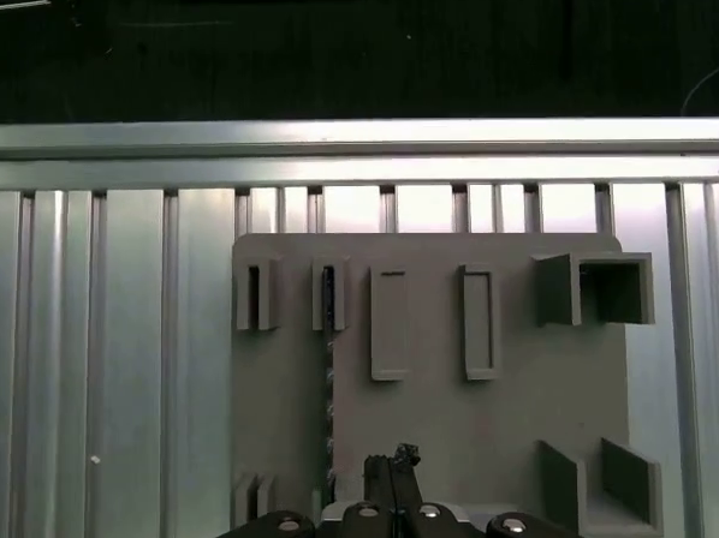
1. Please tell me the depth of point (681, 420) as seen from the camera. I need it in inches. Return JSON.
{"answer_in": 10.2}
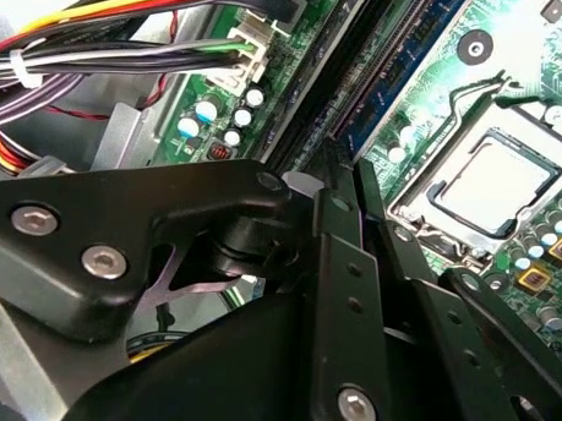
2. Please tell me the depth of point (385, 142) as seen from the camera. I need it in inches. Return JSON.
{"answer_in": 7.2}
